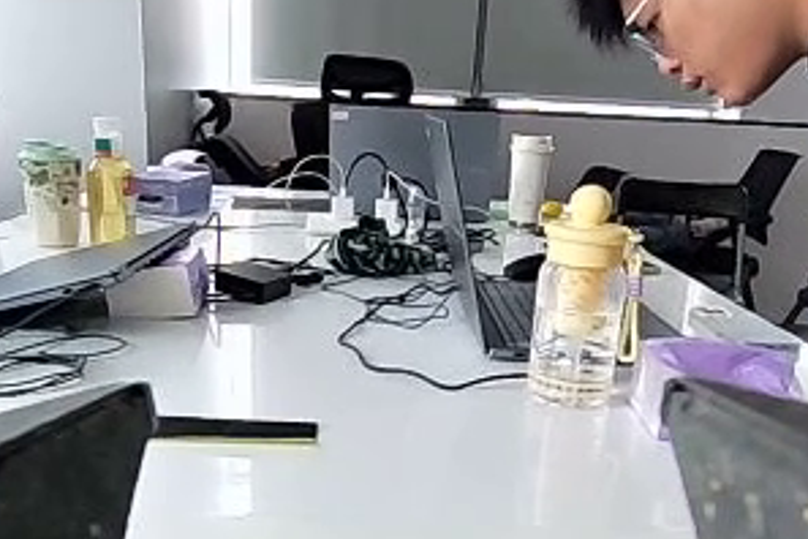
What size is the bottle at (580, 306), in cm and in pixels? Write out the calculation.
Physical size ≈ 18.5 cm
Endpoints: (570, 403), (594, 187)
Apparent size = sqrt((594 - 570)^2 + (403 - 187)^2) = 217 px
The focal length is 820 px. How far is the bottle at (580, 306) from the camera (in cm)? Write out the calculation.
Depth = focal length * physical size / apparent size = 820 * 18.5 / 217 = 69.9 cm
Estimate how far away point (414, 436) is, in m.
0.63
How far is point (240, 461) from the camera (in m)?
0.58
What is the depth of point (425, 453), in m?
0.60
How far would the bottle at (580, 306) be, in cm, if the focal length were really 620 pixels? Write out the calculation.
Depth = focal length * physical size / apparent size = 620 * 18.5 / 217 = 52.9 cm
